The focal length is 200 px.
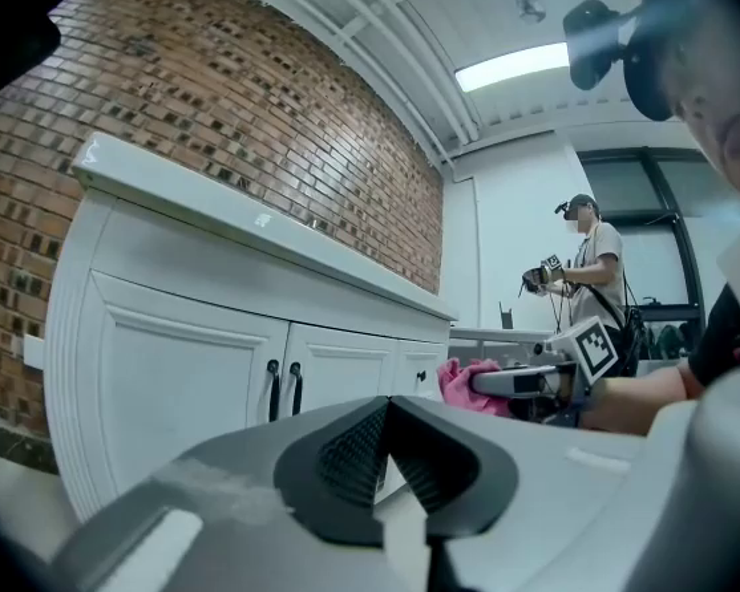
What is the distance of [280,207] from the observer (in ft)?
2.48

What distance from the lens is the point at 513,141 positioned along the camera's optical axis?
1.51 metres

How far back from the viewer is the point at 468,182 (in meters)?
1.78

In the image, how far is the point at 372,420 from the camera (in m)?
0.09

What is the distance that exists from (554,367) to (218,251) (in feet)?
1.48

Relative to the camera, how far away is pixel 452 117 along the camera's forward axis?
145.9 centimetres

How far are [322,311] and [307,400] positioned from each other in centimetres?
16.2

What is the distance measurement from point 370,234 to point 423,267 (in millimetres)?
611

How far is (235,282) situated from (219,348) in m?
0.10

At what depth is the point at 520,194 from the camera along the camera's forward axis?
55.39 inches

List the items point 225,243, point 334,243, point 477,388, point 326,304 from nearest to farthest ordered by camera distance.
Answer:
point 477,388 → point 225,243 → point 334,243 → point 326,304

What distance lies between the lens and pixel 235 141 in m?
0.60

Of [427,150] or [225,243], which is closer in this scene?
[225,243]

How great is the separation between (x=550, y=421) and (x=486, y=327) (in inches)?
54.95

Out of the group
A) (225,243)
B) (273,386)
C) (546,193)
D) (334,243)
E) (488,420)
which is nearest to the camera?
(488,420)

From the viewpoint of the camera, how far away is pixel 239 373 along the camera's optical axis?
25.7 centimetres

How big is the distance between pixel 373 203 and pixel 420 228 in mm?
552

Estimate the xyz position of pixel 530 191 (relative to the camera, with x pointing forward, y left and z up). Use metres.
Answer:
(1.344, -1.410, 0.927)

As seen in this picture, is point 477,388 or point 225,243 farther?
point 225,243

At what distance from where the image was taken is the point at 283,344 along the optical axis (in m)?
0.31

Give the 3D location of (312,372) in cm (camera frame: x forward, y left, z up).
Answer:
(34.1, 10.2, -13.6)

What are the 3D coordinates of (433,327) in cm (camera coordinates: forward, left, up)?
(66.2, -21.8, -10.8)

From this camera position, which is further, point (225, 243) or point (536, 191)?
point (536, 191)
